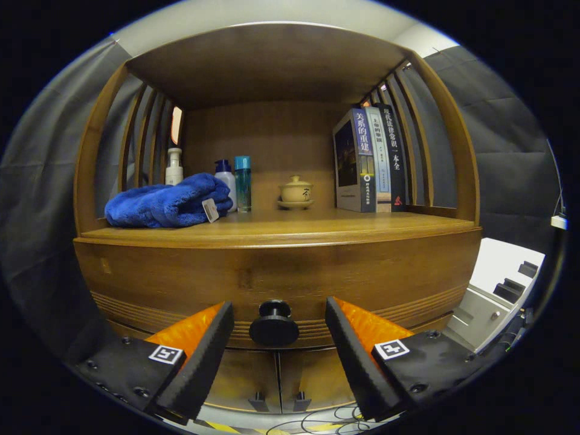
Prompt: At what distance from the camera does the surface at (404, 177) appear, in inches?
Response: Somewhere near 14 in.

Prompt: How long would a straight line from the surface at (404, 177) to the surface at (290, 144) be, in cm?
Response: About 33 cm, straight-line.

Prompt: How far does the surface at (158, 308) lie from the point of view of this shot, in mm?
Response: 163 mm from the camera.

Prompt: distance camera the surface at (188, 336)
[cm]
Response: Maybe 8 cm.

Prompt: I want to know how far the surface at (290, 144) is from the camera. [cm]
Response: Maybe 54 cm.

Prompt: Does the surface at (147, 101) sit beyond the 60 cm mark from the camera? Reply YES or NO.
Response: NO

